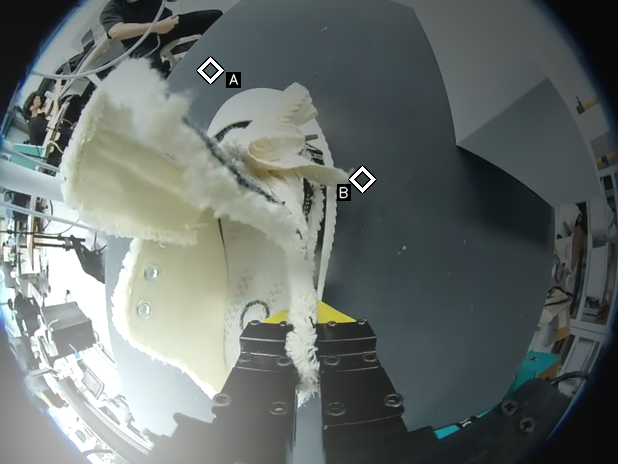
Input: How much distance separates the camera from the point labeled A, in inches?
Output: I'd estimate 6.8in.
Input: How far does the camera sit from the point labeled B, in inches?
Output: 6.3in or so.
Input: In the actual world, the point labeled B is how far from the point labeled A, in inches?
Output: They're about 8.9in apart.
